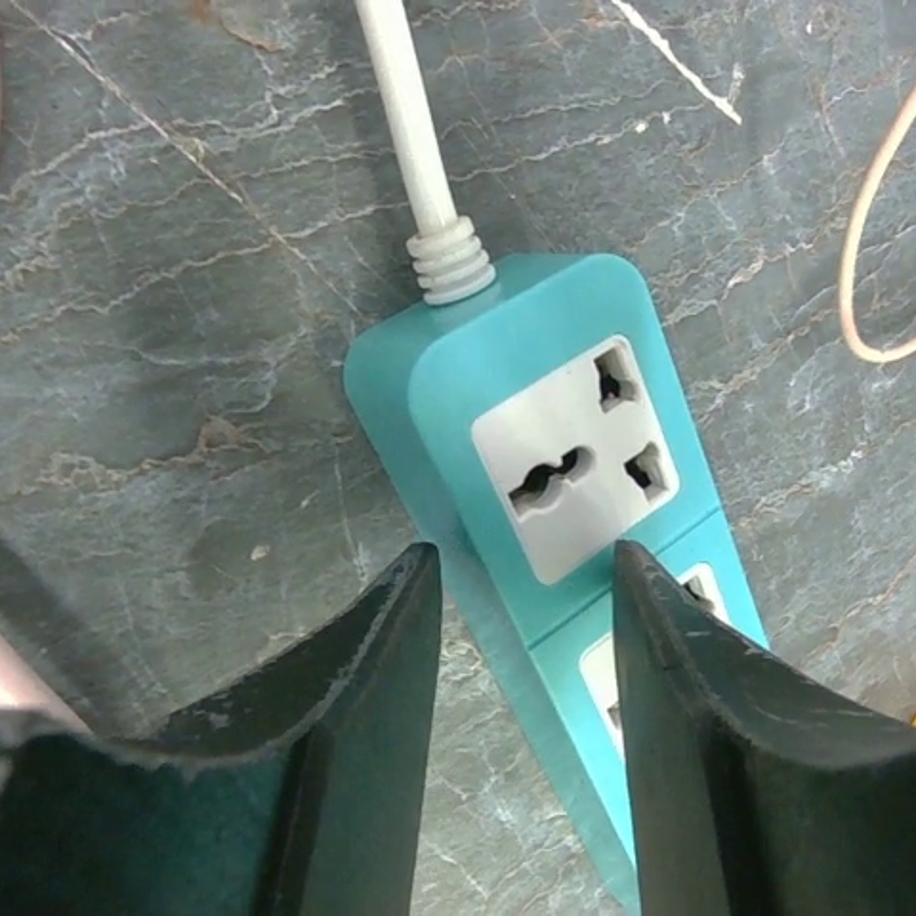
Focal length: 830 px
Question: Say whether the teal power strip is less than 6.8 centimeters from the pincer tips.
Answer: yes

